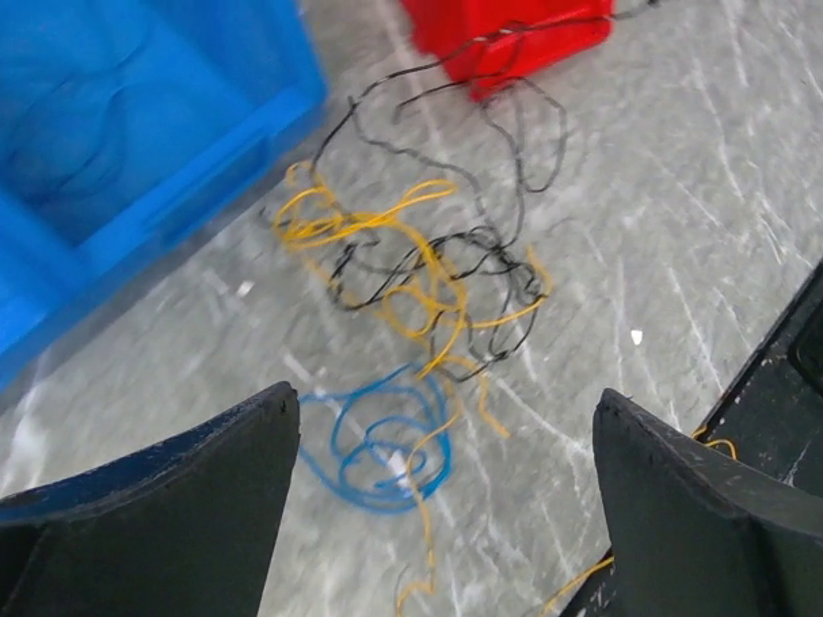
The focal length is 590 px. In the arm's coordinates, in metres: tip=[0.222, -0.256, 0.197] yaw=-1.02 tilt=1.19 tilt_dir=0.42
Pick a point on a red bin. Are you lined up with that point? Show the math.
Red bin: pixel (566, 27)
Going straight down, the gripper lands at: (352, 449)
Gap right in the image ≈ 0.110 m
Gap up in the image ≈ 0.262 m
Image right, in the arm's axes = (cos(yaw), sin(yaw)) = (cos(-1.02), sin(-1.02)) = (0.523, -0.852)
Image up, in the arm's axes = (-sin(yaw), cos(yaw)) = (0.852, 0.523)
Move = gap right * image right + gap up * image up = 0.110 * (0.523, -0.852) + 0.262 * (0.852, 0.523) = (0.281, 0.043) m
Target = tip + move = (0.222, -0.256) + (0.281, 0.043) = (0.503, -0.213) m
Length of the move = sqrt(0.281^2 + 0.043^2) = 0.284 m
Lined up (within 0.02 m)? 0.284 >= 0.02, so no
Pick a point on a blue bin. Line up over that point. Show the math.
Blue bin: pixel (98, 114)
Going straight down, the gripper lands at: (352, 449)
Gap right in the image ≈ -0.147 m
Gap up in the image ≈ 0.168 m
Image right, in the arm's axes = (cos(yaw), sin(yaw)) = (cos(-1.02), sin(-1.02)) = (0.523, -0.852)
Image up, in the arm's axes = (-sin(yaw), cos(yaw)) = (0.852, 0.523)
Move = gap right * image right + gap up * image up = -0.147 * (0.523, -0.852) + 0.168 * (0.852, 0.523) = (0.066, 0.213) m
Target = tip + move = (0.222, -0.256) + (0.066, 0.213) = (0.288, -0.043) m
Length of the move = sqrt(0.066^2 + 0.213^2) = 0.223 m
Lined up before moving (within 0.02 m)? 0.223 >= 0.02, so no
